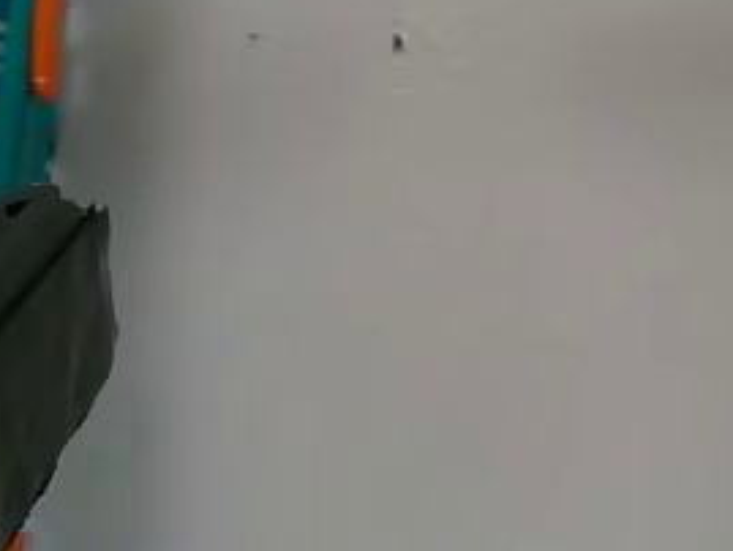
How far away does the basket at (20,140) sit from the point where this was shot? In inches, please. approximately 13.8 in
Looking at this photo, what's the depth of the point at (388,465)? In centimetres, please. approximately 38.0 cm
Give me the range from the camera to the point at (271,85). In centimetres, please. approximately 42.1 cm
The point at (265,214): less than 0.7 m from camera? yes
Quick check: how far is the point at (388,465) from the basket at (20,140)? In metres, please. approximately 0.159 m
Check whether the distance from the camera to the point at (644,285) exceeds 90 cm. no
